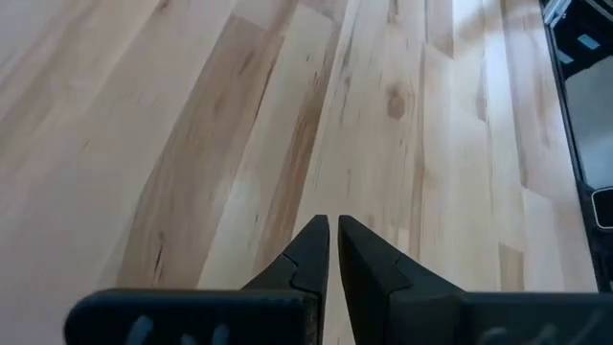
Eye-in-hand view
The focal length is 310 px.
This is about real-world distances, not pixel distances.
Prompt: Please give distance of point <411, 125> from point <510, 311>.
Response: About 25.1 cm

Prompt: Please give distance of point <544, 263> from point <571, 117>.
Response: About 23.9 cm

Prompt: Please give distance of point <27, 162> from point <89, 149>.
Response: About 2.6 cm

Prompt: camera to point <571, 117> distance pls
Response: About 40.5 cm

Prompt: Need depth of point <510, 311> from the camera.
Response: About 3.5 cm

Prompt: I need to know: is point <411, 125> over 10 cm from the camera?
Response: Yes

